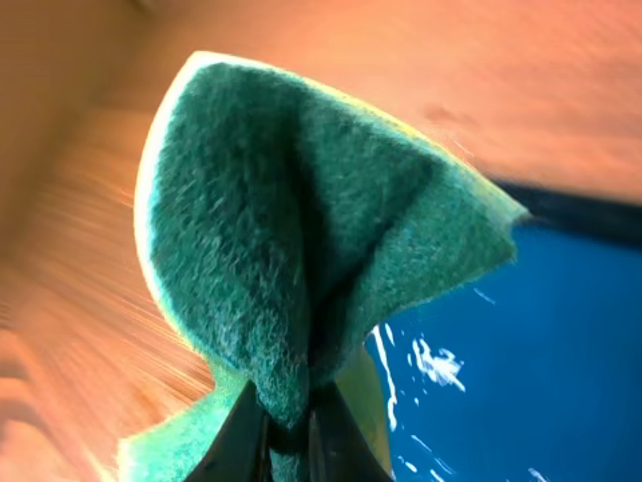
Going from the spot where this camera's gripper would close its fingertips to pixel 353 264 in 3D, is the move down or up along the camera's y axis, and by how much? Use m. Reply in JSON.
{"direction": "up", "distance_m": 0.030}

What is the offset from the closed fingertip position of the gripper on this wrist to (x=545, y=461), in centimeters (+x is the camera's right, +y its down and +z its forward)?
(11.2, 6.9, 11.3)

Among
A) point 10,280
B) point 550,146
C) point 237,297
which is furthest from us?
point 10,280

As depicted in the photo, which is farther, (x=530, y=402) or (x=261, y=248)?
(x=530, y=402)

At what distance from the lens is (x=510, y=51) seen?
0.309m

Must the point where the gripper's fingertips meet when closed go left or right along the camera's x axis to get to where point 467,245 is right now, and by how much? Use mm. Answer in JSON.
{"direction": "right", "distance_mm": 34}

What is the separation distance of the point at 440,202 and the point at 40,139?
0.608 metres

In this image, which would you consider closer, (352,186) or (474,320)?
(352,186)

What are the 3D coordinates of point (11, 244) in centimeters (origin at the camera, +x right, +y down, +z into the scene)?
(-38.0, 0.4, 50.4)

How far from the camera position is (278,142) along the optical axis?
8.1 cm

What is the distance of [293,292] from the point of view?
7.7 centimetres

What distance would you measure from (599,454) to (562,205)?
4.99 inches

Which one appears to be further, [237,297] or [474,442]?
[474,442]

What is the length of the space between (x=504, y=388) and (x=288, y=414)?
0.616 feet

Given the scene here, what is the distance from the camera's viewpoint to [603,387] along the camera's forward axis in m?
0.210

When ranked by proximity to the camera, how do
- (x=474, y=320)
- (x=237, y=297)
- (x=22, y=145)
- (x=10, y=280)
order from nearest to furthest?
(x=237, y=297) → (x=474, y=320) → (x=10, y=280) → (x=22, y=145)

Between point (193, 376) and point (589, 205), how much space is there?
0.912 ft

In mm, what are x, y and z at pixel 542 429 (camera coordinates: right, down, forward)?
(106, 90, 213)

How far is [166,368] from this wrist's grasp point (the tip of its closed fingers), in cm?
26.7

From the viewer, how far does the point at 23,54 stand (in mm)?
497

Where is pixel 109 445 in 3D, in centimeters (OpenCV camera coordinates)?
(-16.5, 15.8, 32.4)

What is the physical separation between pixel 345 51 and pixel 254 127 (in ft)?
1.105

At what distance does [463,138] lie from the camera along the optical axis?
0.298 meters

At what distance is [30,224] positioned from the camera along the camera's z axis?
50.3 cm

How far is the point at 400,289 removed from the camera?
0.081 meters

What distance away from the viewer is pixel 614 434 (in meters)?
0.201
